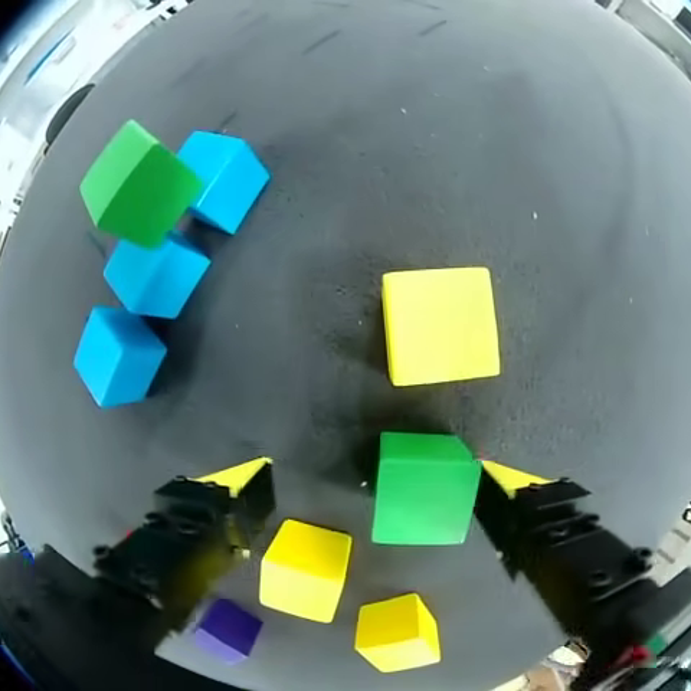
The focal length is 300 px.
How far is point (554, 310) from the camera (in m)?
0.106
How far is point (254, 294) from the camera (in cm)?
11.1
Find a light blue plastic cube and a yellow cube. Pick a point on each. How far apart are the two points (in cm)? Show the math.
Light blue plastic cube: at (223, 161), depth ~ 8.1 cm
Yellow cube: at (438, 310), depth ~ 7.8 cm
Difference across the image ~ 8.8 cm
Depth difference = 8.1 - 7.8 = 0.3 cm
Distance = sqrt(difference across the image**2 + depth difference**2) = sqrt(8.8**2 + 0.3**2) = 8.8 cm
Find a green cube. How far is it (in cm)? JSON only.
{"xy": [429, 471], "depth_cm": 7.9}
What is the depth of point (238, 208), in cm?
10.2
